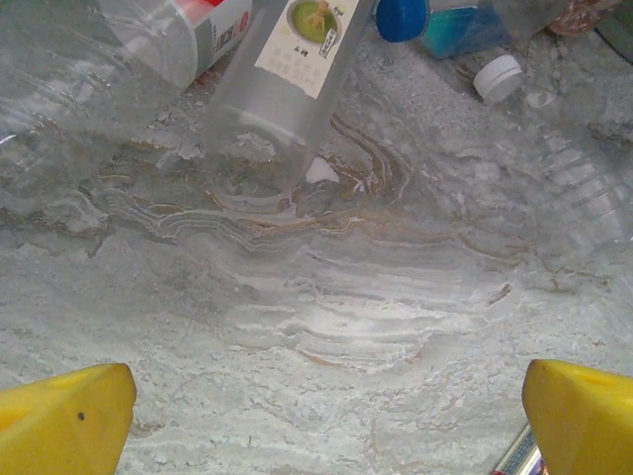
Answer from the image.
So which is further, point x=241, y=128 or point x=484, y=84?
=> Point x=484, y=84
Which one is more in the foreground, point x=245, y=328 or point x=369, y=264?
=> Point x=245, y=328
Q: distance between point x=369, y=264 and point x=307, y=365?
=> 0.070 m
What is the depth value of point x=482, y=438?
=> 0.233 m
What's the depth of point x=307, y=365 in this frame?
=> 0.211 m
Please tell me the depth of point x=137, y=124 as seen from the camera.
=> 0.214 m
Let me check the distance from point x=241, y=128 to point x=245, y=328.
=> 0.102 m
